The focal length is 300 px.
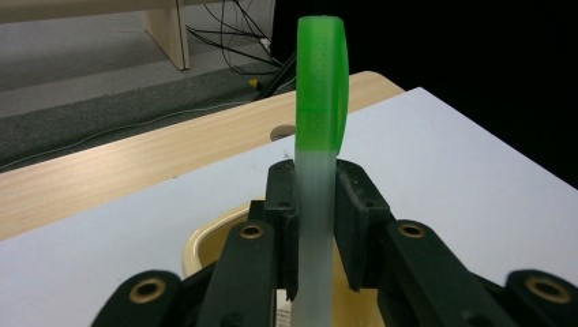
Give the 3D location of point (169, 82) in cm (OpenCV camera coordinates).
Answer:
(-64.4, -43.9, 159.1)

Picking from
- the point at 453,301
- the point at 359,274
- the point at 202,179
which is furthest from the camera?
the point at 202,179

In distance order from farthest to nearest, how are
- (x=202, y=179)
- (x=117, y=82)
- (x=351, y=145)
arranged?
(x=117, y=82), (x=351, y=145), (x=202, y=179)

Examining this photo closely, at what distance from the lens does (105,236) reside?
239 mm

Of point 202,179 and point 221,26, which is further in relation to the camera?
point 221,26

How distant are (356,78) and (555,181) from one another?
0.311m

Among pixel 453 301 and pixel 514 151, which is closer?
pixel 453 301

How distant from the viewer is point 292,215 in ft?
0.253

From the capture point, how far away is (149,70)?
1.641m

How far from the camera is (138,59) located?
5.583 feet

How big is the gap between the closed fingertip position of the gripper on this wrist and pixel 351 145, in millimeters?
257

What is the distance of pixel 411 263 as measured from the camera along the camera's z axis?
0.060 metres

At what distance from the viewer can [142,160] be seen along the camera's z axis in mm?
323

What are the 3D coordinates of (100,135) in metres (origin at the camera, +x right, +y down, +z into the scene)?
(-0.812, -0.121, 1.264)

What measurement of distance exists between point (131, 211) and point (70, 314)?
84mm

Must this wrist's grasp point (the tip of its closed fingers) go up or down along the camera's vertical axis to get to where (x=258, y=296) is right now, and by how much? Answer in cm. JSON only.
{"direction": "down", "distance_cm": 1.6}

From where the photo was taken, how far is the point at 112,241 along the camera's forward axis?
0.237 metres

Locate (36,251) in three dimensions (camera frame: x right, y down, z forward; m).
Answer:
(-0.192, 0.067, 0.223)

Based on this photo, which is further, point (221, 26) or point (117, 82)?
point (221, 26)

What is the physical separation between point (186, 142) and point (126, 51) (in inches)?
68.88

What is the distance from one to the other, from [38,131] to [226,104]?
80.7 centimetres

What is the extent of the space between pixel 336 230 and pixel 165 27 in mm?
1840

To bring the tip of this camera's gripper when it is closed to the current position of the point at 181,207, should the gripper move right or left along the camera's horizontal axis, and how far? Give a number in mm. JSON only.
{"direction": "left", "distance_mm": 106}

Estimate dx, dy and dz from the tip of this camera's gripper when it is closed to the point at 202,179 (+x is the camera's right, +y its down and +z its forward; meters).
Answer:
(-0.095, 0.008, 0.180)

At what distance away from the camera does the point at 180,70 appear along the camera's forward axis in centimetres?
168.5

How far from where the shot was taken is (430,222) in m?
0.295

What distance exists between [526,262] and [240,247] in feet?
1.078
